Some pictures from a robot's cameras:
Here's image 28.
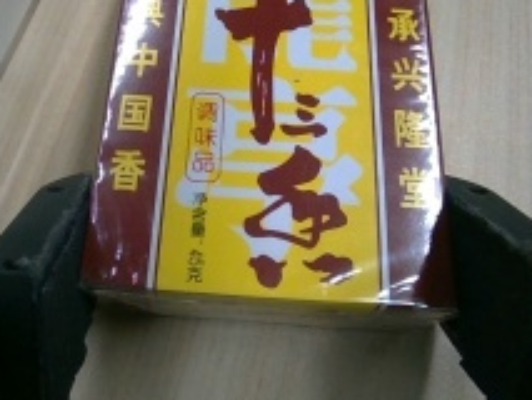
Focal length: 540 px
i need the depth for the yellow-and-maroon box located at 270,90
~8.5cm
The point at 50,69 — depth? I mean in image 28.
~12.0cm
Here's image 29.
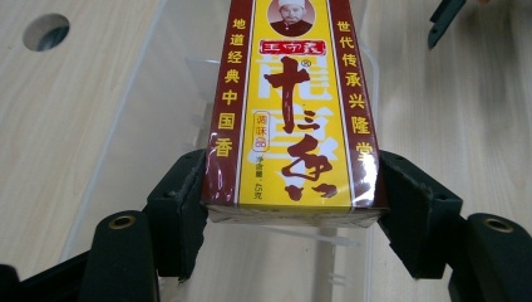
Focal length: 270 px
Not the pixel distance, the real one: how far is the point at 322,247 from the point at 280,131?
~14.1cm
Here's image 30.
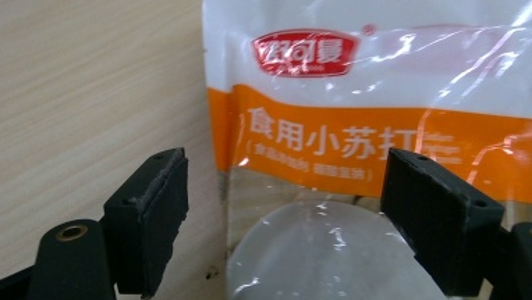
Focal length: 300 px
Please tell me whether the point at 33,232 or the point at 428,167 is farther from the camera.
The point at 33,232
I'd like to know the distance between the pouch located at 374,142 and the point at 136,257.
~10.3cm
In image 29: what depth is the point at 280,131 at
~8.7cm
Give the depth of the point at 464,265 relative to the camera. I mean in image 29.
~6.2cm
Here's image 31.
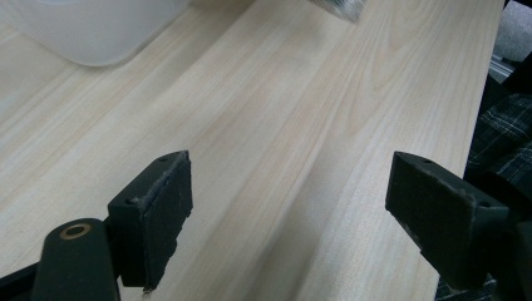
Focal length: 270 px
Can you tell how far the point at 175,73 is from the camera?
~16.2cm
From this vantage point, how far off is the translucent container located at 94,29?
~13.8cm
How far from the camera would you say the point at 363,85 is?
~17.8cm
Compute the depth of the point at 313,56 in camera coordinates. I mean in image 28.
~8.7cm
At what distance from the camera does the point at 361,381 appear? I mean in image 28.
~10.5cm
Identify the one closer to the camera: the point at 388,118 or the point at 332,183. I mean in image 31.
The point at 332,183
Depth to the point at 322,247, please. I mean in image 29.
~20.0cm
